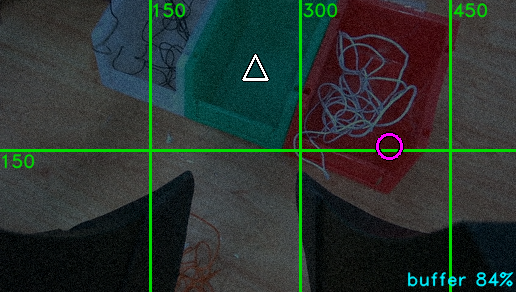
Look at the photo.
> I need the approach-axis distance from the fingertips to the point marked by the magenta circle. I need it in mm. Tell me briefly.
Looks like 105mm.
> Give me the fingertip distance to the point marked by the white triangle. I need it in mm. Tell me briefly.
About 231mm from the point marked by the white triangle.
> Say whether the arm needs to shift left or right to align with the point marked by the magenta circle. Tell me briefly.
The point marked by the magenta circle? right.
